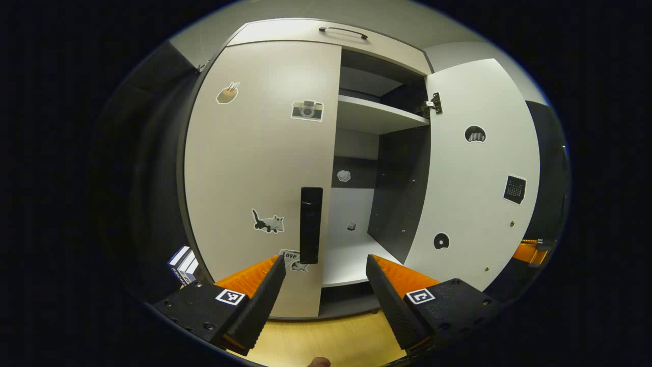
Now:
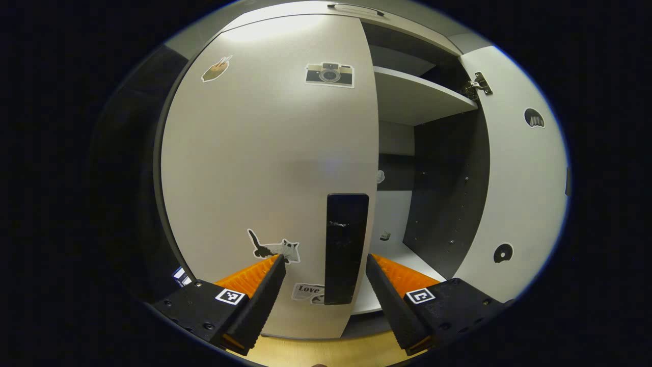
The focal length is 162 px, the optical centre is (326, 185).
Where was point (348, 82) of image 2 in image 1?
[318, 117]
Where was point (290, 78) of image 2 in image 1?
[282, 111]
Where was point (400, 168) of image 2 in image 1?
[365, 170]
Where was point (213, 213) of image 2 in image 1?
[227, 199]
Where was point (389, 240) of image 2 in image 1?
[355, 230]
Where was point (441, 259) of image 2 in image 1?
[396, 246]
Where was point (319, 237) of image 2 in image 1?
[296, 214]
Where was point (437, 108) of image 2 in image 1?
[394, 123]
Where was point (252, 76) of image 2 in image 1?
[256, 107]
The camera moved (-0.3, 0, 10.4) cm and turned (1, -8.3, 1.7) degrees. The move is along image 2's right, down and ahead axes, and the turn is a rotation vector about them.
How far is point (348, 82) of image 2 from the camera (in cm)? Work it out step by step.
Same point in image 1: (318, 117)
Lens distortion: too large to triangulate
Depth ≈ 13.2 cm
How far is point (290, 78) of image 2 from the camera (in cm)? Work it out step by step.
Same point in image 1: (282, 111)
Lens distortion: too large to triangulate
Depth ≈ 12.7 cm
